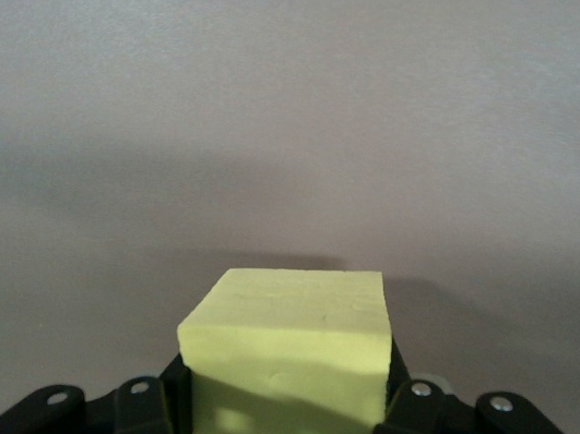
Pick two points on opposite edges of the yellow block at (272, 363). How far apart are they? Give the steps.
Actual size ≈ 5.7 cm
Edge pixels: (186, 363), (389, 363)
Apparent size = 389 − 186 = 203 px
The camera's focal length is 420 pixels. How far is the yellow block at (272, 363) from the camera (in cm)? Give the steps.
Depth = focal length × actual size / apparent size = 420 × 5.7 / 203 = 11.8 cm
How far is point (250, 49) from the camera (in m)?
0.203
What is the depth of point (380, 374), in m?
0.115
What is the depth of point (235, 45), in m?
0.203
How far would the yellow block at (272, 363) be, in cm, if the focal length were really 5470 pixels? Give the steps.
Depth = focal length × actual size / apparent size = 5470 × 5.7 / 203 = 153.6 cm
